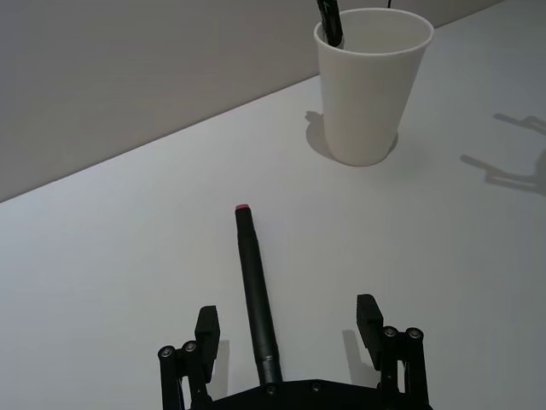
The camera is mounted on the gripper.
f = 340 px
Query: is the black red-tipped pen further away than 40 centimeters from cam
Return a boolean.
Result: False
